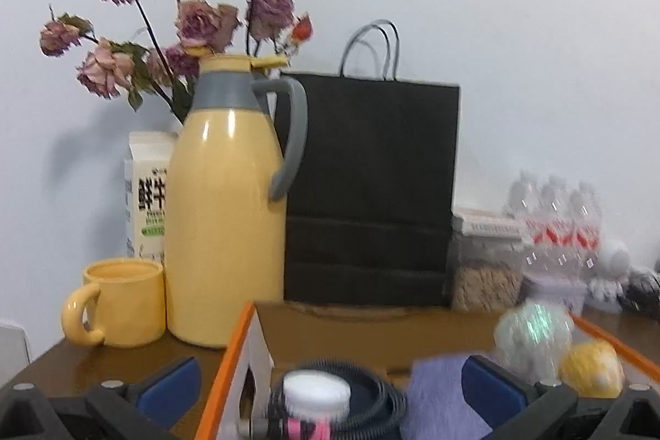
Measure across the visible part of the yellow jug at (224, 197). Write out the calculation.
Physical size ≈ 13.1 cm
Edge pixels: (165, 189), (286, 206)
Apparent size = √((286 - 165)² + (206 - 189)²) = 122 px
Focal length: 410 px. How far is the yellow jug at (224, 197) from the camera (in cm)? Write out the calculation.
Depth = focal length × physical size / apparent size = 410 × 13.1 / 122 = 44.0 cm
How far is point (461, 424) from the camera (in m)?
0.24
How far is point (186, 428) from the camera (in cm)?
28.1
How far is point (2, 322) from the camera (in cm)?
69.7
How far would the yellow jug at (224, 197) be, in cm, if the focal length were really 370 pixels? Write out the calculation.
Depth = focal length × physical size / apparent size = 370 × 13.1 / 122 = 39.7 cm
